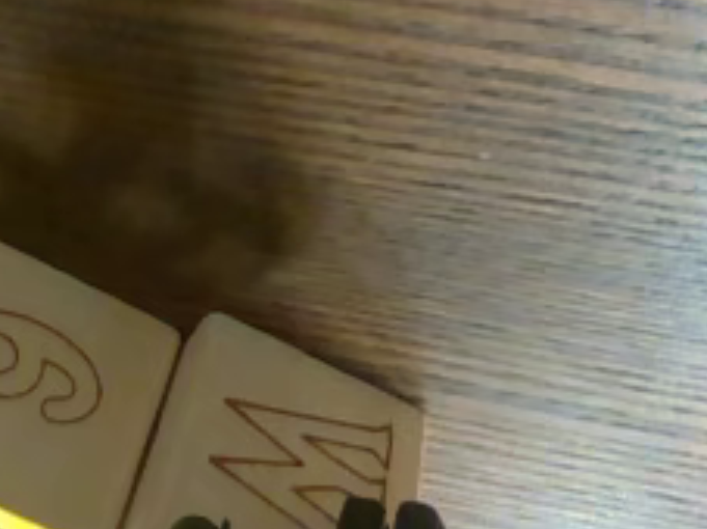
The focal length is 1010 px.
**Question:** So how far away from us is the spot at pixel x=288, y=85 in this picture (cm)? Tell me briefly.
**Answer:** About 9.4 centimetres from the camera.

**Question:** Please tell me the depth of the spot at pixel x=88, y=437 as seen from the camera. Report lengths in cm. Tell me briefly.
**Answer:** 10.5 centimetres or so.

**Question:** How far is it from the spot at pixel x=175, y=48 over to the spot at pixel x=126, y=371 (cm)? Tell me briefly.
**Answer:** About 3.8 centimetres apart.

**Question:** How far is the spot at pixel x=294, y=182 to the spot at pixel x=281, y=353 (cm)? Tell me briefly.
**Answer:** The distance is about 2.5 centimetres.

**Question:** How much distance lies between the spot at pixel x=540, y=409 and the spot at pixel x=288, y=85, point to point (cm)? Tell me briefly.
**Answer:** Close to 5.1 centimetres.

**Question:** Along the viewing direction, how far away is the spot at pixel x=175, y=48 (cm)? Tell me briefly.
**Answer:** Roughly 9.3 centimetres from the viewpoint.

